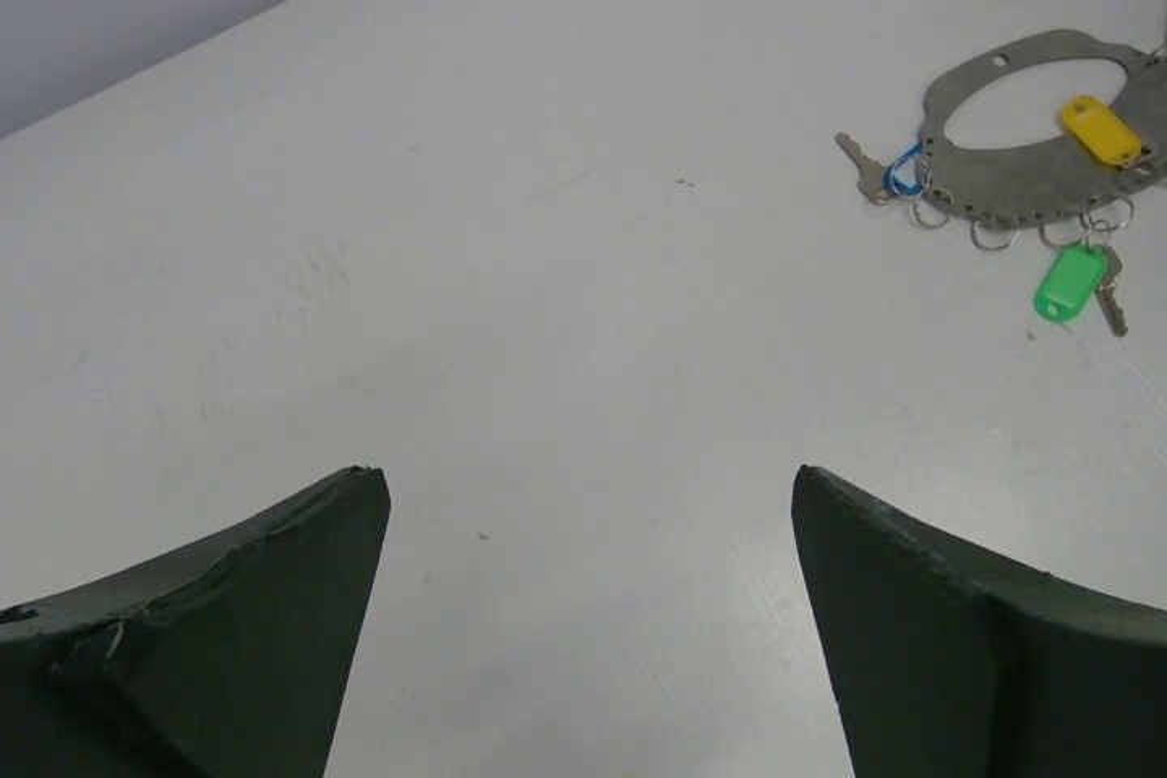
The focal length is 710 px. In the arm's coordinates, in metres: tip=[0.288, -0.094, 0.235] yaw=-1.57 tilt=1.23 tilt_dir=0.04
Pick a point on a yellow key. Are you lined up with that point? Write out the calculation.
Yellow key: at (1091, 122)
Spot straight below the gripper: (645, 580)
Offset right in the image ≈ 0.248 m
Offset up in the image ≈ 0.232 m
Image right, in the arm's axes = (cos(yaw), sin(yaw)) = (cos(-1.57), sin(-1.57)) = (0.001, -1.000)
Image up, in the arm's axes = (-sin(yaw), cos(yaw)) = (1.000, 0.001)
Move = offset right * image right + offset up * image up = 0.248 * (0.001, -1.000) + 0.232 * (1.000, 0.001) = (0.232, -0.248) m
Goal = tip + move = (0.288, -0.094) + (0.232, -0.248) = (0.520, -0.342) m
Distance to move = sqrt(0.232^2 + (-0.248)^2) = 0.340 m
Lined up (within 0.02 m)? 0.340 >= 0.02, so no
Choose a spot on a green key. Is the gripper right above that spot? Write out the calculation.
Green key: at (1067, 287)
Spot straight below the gripper: (645, 580)
Offset right in the image ≈ 0.217 m
Offset up in the image ≈ 0.137 m
Image right, in the arm's axes = (cos(yaw), sin(yaw)) = (cos(-1.57), sin(-1.57)) = (0.001, -1.000)
Image up, in the arm's axes = (-sin(yaw), cos(yaw)) = (1.000, 0.001)
Move = offset right * image right + offset up * image up = 0.217 * (0.001, -1.000) + 0.137 * (1.000, 0.001) = (0.137, -0.217) m
Goal = tip + move = (0.288, -0.094) + (0.137, -0.217) = (0.425, -0.311) m
Distance to move = sqrt(0.137^2 + (-0.217)^2) = 0.257 m
Lined up (within 0.02 m)? 0.257 >= 0.02, so no
